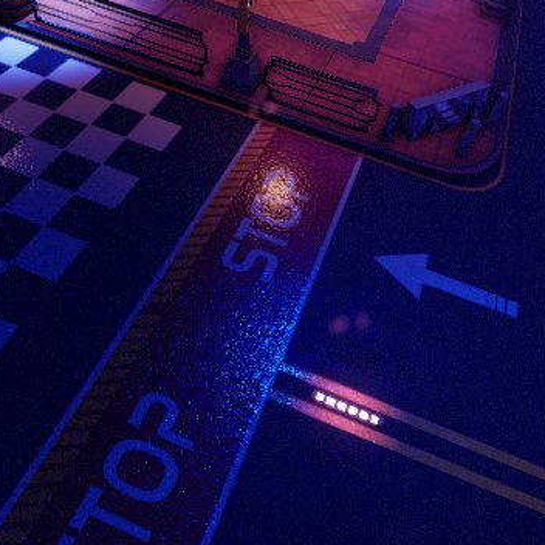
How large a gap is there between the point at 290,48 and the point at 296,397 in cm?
951

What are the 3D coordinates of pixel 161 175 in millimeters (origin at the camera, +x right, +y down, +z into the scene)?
(-2340, -2111, 10494)

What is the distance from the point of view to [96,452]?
7688 millimetres

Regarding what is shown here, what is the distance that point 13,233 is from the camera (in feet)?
31.0

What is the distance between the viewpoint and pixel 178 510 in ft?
24.3

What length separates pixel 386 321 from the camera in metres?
9.19

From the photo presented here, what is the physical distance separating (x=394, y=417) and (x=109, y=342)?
15.7 feet

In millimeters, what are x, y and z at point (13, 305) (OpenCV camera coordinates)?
(-4309, 480, 8711)

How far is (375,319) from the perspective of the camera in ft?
30.1

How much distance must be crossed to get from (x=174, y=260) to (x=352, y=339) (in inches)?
141

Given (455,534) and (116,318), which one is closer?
(455,534)

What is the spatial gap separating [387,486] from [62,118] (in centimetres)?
984

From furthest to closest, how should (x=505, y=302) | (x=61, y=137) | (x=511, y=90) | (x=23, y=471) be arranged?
(x=511, y=90) → (x=61, y=137) → (x=505, y=302) → (x=23, y=471)

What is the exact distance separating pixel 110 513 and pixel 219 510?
1.44 meters

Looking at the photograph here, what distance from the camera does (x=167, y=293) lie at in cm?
909

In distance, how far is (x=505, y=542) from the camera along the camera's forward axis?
7534 millimetres

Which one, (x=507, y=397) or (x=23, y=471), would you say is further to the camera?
(x=507, y=397)

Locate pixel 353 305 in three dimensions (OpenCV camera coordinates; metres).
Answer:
(1.52, 0.56, 9.29)

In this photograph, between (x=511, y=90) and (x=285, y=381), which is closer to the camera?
(x=285, y=381)

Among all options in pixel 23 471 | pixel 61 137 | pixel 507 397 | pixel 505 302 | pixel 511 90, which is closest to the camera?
pixel 23 471

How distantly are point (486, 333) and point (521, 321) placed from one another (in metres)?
0.82

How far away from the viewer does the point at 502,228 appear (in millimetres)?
10631

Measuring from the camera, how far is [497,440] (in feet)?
27.1
